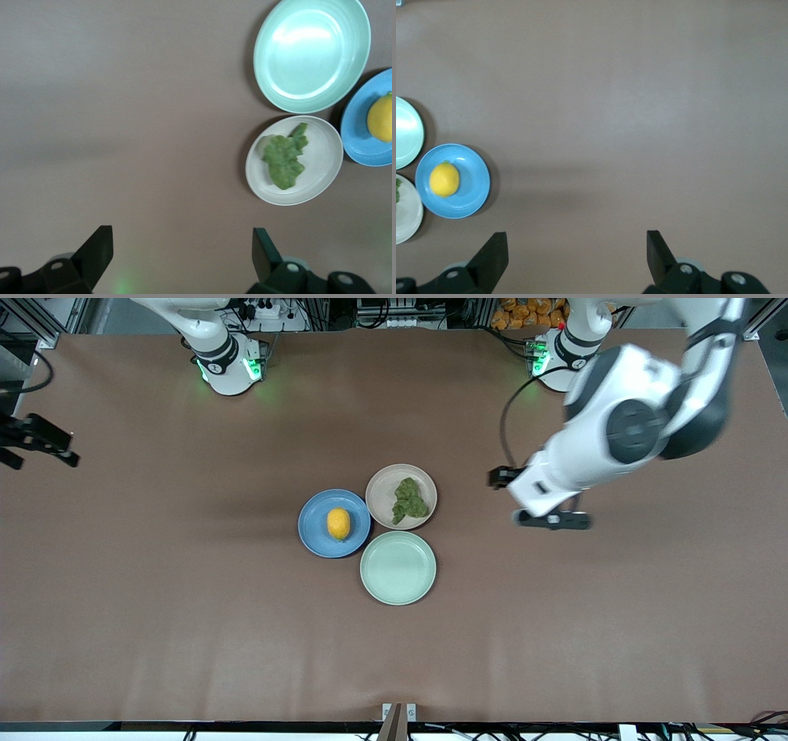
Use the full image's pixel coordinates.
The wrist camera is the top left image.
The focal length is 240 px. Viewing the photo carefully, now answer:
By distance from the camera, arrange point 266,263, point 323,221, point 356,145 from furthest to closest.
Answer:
point 323,221 > point 356,145 > point 266,263

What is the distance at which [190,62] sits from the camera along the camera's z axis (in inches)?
15.86

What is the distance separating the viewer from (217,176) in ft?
1.615

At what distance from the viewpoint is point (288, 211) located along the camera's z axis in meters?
0.541

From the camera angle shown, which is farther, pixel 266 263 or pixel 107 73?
pixel 107 73

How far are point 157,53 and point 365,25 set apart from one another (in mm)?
345

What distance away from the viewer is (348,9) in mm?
382

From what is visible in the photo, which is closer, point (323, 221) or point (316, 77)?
point (316, 77)

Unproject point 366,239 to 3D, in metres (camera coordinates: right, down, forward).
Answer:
(0.426, 0.228, 0.594)

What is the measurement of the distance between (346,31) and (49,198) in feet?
2.086

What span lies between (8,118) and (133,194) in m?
0.261

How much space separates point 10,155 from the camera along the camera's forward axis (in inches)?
17.33

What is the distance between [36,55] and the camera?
0.381 metres

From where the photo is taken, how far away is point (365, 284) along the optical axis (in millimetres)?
93

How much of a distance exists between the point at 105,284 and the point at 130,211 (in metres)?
0.232

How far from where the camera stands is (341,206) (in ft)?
1.794

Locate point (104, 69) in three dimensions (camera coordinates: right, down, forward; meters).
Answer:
(-0.157, -0.134, 0.396)
